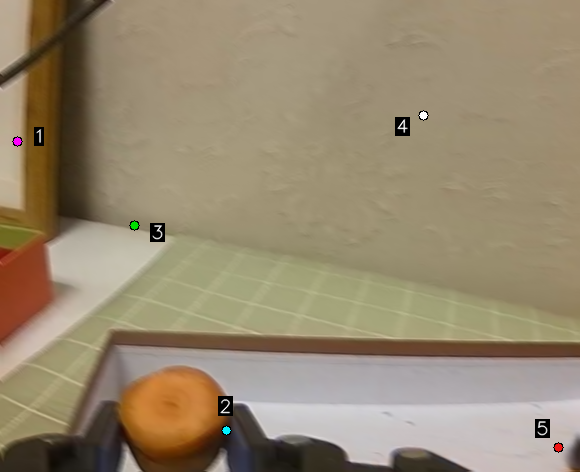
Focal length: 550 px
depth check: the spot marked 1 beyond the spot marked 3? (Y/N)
N
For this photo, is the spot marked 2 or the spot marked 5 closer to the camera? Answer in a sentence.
The spot marked 2 sits closer.
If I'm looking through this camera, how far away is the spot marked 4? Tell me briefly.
Roughly 46.1 centimeters.
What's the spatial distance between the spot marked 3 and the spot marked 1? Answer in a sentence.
They're about 15.8 centimeters apart.
